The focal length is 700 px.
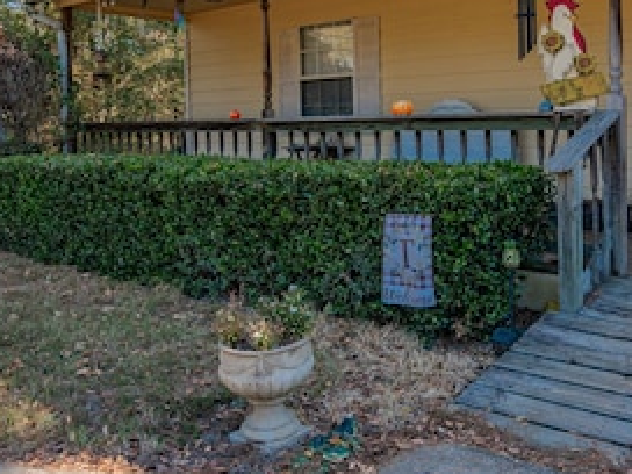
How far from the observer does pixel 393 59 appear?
24.8ft

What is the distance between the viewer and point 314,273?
492cm

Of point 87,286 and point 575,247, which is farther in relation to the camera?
point 87,286

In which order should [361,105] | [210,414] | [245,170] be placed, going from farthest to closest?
[361,105] > [245,170] > [210,414]

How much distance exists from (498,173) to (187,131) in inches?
165

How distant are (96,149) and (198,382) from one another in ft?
17.8

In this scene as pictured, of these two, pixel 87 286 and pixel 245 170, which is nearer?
pixel 245 170

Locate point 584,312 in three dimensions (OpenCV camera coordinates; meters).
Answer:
(1.52, 0.42, 3.91)

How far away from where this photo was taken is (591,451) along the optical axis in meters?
3.03

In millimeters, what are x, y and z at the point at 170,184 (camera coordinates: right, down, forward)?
(-1153, -446, 5768)

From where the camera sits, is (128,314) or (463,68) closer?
(128,314)

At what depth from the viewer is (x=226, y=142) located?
7.52 meters

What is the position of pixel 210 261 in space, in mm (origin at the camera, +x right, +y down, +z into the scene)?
(-797, 162, 5584)

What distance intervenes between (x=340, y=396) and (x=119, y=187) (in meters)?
3.41

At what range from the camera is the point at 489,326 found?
4149mm

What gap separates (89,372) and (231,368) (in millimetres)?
1427

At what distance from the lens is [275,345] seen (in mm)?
3293

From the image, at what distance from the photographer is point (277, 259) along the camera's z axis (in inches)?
202

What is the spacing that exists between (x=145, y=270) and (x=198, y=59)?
4.66m

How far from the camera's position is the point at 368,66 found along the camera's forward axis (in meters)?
7.79

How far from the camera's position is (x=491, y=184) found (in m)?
3.95

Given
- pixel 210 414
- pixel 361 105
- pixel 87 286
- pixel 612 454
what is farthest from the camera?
pixel 361 105

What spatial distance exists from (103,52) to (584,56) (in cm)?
1042
